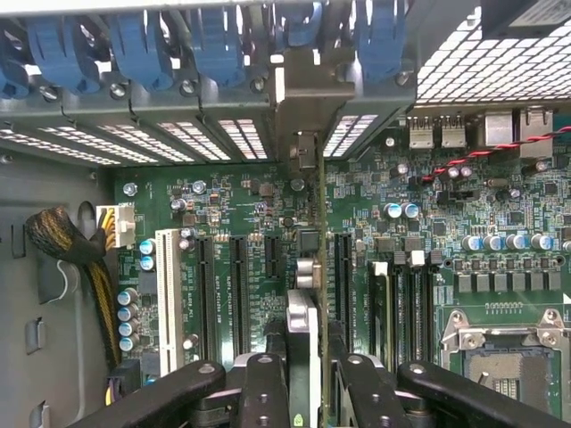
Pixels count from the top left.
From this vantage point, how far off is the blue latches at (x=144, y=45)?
87 millimeters

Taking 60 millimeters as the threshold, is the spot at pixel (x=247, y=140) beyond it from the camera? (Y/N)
Y

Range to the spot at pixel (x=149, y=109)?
103 millimeters

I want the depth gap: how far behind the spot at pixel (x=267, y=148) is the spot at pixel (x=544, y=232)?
39 millimeters

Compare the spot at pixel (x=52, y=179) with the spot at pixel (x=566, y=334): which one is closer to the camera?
the spot at pixel (x=52, y=179)

